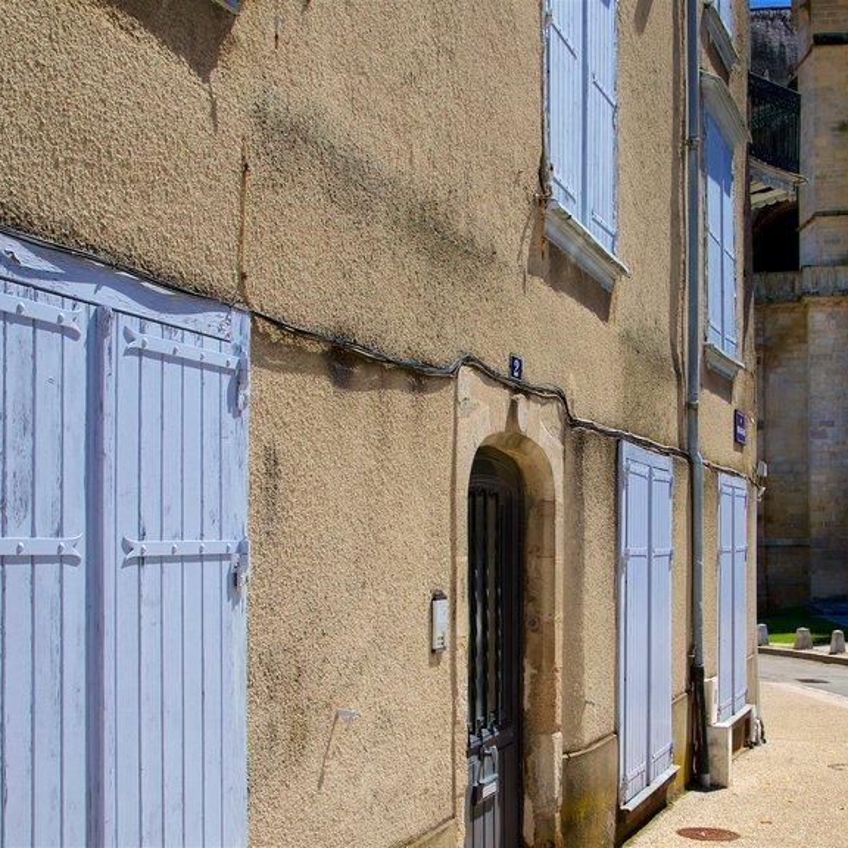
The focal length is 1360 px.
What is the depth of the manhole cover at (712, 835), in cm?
778.1
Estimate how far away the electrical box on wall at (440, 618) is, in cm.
500.4
